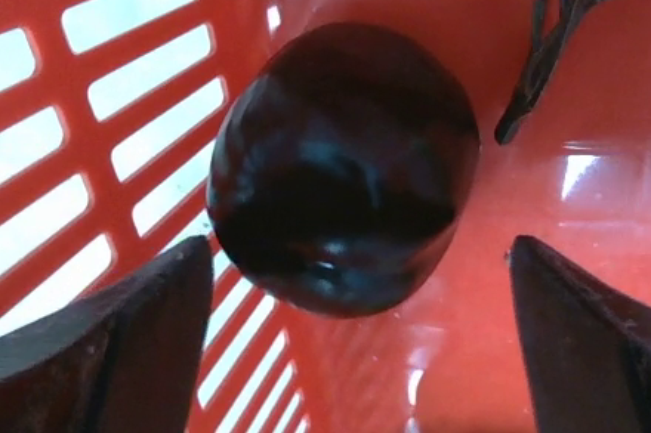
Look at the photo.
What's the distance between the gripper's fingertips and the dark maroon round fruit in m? 0.030
